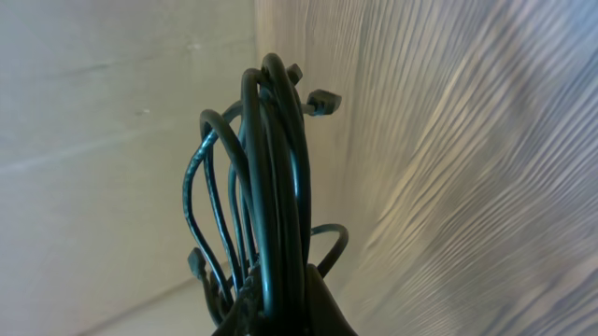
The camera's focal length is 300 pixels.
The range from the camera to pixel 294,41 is 45.5 cm.
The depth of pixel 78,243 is 67.6 cm.
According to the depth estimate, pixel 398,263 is 43.5 cm from the camera.
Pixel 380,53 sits 32.7 cm from the camera.
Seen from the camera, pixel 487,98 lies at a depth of 24.9 cm.
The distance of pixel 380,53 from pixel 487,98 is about 12.2 cm.
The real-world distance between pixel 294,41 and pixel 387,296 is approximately 42.9 cm.
